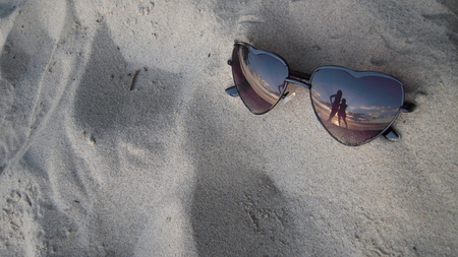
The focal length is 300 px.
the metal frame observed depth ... 0.22 m
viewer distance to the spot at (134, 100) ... 0.26 m
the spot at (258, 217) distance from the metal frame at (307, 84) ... 0.11 m
